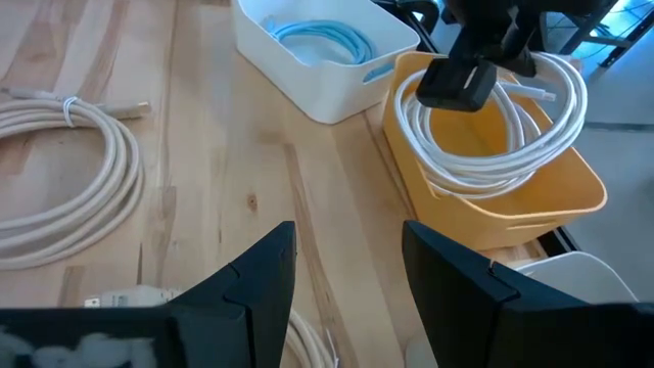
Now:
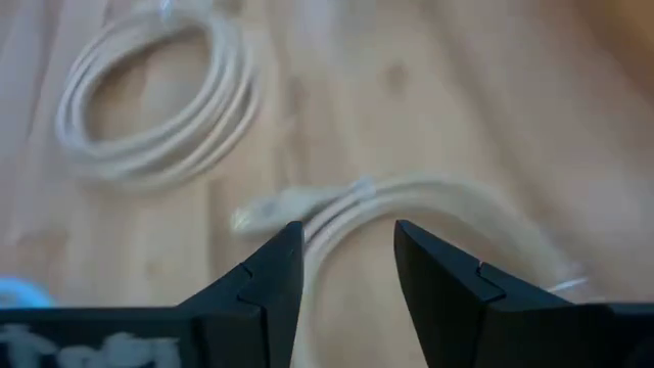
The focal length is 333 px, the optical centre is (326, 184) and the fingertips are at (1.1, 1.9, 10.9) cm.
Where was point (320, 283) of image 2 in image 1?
out of view
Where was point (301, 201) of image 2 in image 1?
[152, 298]
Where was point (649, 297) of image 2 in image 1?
out of view
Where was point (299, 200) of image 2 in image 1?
[150, 297]
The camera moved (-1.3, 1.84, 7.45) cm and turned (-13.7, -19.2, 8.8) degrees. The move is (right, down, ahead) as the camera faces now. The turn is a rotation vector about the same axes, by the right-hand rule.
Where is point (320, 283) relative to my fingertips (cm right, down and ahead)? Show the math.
Same point in image 1: out of view, so can't triangulate
Depth ≈ 16.5 cm
Right of the camera = (x − centre x) × depth / focal length = (320 − 326) × 16.5 / 333 = -0.3 cm
Down from the camera = (y − centre y) × depth / focal length = (283 − 184) × 16.5 / 333 = 4.9 cm
From the fingertips = (right, down, depth) − fingertips = (-0.3, 4.9, 16.5) − (1.1, 1.9, 10.9) = (-1.4, 3.0, 5.6) cm
Between the fingers? no
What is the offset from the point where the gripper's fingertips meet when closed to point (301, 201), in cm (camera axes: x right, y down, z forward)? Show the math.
Same point in image 1: (152, 298)
Lens distortion: small, but the parallax is too slight for a reliable depth
Depth ≈ 17.7 cm
Right of the camera = (x − centre x) × depth / focal length = (301 − 326) × 17.7 / 333 = -1.3 cm
Down from the camera = (y − centre y) × depth / focal length = (201 − 184) × 17.7 / 333 = 0.9 cm
From the fingertips = (right, down, depth) − fingertips = (-1.3, 0.9, 17.7) − (1.1, 1.9, 10.9) = (-2.4, -1.0, 6.8) cm
Between the fingers? no
